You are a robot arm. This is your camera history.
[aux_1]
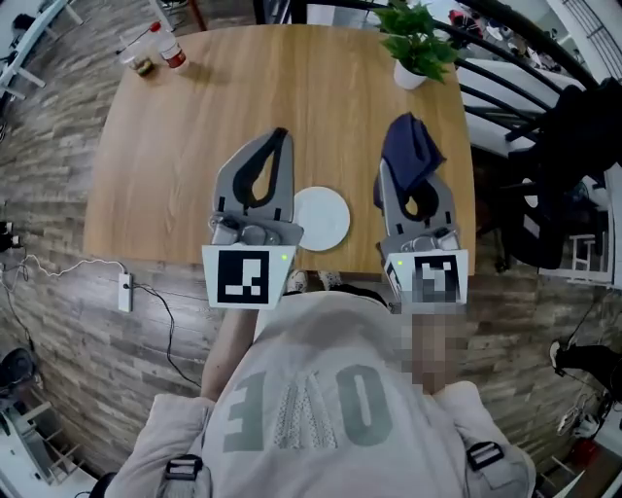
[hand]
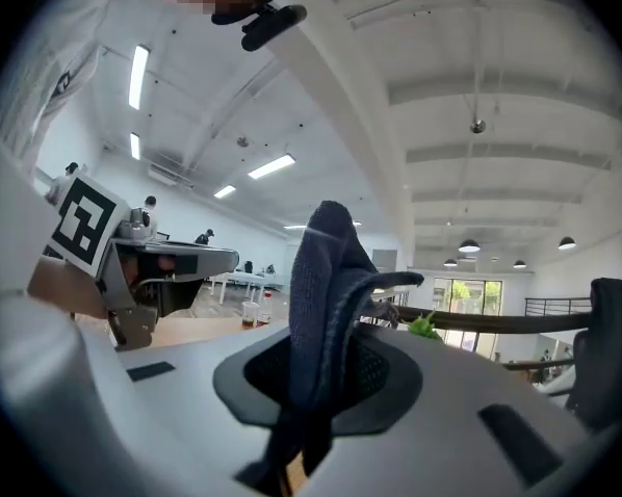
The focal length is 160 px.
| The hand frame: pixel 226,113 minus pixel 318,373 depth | 1.983 m |
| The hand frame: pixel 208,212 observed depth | 4.760 m |
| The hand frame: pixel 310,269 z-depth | 0.082 m |
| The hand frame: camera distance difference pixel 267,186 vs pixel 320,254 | 4.608 m |
